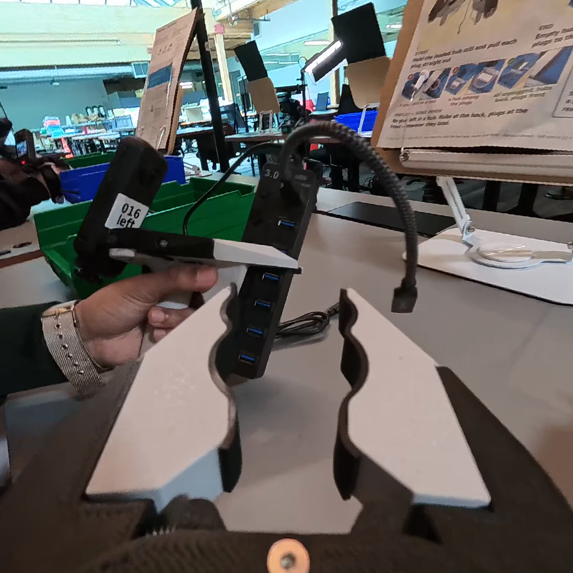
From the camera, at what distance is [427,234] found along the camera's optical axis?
0.590 metres

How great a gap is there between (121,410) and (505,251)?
1.681ft

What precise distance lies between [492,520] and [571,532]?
0.039 ft

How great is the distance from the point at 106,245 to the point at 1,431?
714mm

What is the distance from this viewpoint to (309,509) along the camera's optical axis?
0.198m

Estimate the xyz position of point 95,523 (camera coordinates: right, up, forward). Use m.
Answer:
(-0.031, -0.039, 0.055)

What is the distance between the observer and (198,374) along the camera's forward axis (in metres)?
0.087

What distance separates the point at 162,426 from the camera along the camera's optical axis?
7.2cm

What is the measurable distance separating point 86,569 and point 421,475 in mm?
57

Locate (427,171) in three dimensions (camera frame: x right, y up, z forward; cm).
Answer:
(16.4, 13.1, 42.2)

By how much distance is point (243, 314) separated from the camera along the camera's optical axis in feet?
0.914

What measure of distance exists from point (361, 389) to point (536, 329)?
33.3 cm

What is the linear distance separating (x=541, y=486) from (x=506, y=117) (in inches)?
15.01

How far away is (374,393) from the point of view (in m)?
0.081

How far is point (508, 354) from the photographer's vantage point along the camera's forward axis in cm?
30.2

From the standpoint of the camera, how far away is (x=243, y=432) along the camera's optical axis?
25.7cm

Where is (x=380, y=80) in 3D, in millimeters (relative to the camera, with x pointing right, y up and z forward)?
(503, 1081, 1981)

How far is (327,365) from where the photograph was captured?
1.040ft
